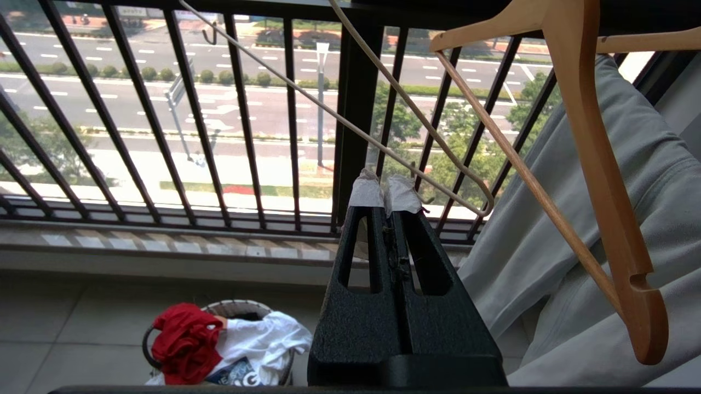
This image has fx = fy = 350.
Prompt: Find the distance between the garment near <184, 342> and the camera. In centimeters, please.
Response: 92.1

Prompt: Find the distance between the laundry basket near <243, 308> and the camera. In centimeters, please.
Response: 110.7

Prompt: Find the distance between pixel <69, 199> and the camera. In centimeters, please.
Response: 120.6

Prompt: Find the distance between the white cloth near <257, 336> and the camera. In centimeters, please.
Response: 101.7

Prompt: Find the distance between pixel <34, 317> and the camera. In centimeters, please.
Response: 135.2

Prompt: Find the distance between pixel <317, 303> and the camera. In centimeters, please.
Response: 145.0

